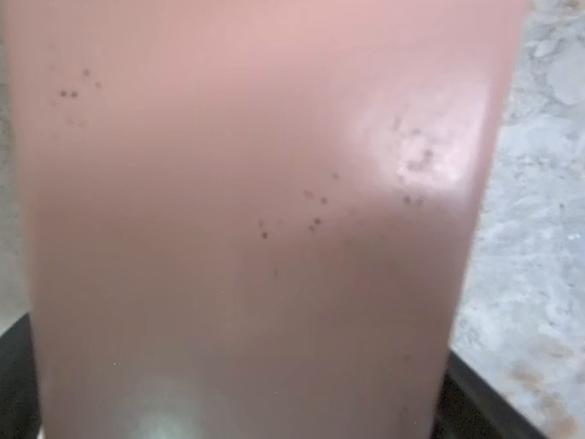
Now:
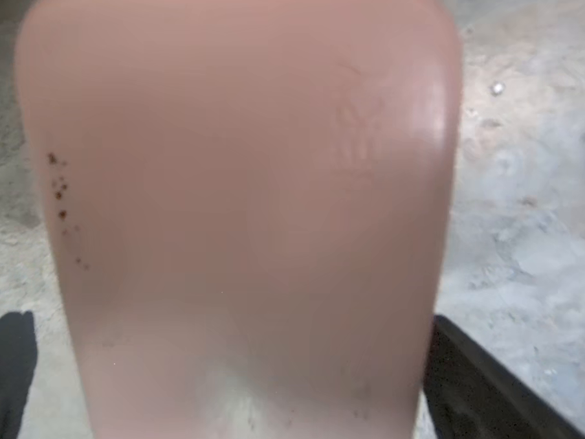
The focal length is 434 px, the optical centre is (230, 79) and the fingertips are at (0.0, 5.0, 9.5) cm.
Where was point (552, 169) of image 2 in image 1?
out of view
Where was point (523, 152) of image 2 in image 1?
out of view
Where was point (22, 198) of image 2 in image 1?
out of view
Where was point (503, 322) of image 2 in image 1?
[529, 169]
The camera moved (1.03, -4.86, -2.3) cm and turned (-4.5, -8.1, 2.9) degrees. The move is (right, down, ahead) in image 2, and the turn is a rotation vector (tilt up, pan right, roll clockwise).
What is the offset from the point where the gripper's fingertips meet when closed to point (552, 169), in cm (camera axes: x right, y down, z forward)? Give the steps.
Same point in image 1: out of view, so can't triangulate
Depth by eye ≈ 9.2 cm
Right of the camera = (x - centre x) · depth / focal length = (552 - 230) · 9.2 / 434 = 6.8 cm
Down from the camera = (y - centre y) · depth / focal length = (169 - 79) · 9.2 / 434 = 1.9 cm
Offset = (right, down, depth) - fingertips = (6.8, 1.9, 9.2) - (0.0, 5.0, 9.5) = (6.8, -3.1, -0.3) cm
Between the fingers? no
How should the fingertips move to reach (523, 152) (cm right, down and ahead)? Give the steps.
Same point in image 1: out of view, so can't triangulate
Depth by eye ≈ 9.2 cm
Right of the camera = (x - centre x) · depth / focal length = (523 - 230) · 9.2 / 434 = 6.2 cm
Down from the camera = (y - centre y) · depth / focal length = (152 - 79) · 9.2 / 434 = 1.5 cm
Offset = (right, down, depth) - fingertips = (6.2, 1.5, 9.2) - (0.0, 5.0, 9.5) = (6.2, -3.5, -0.3) cm
Between the fingers? no
